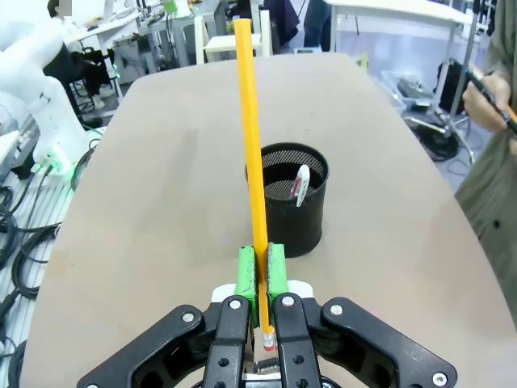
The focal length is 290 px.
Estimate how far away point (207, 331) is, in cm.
9.2
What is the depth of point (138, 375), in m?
0.070
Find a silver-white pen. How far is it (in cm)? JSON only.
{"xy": [301, 184], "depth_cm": 22.2}
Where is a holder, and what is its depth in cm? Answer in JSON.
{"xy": [287, 210], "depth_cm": 26.1}
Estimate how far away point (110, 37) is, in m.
1.916
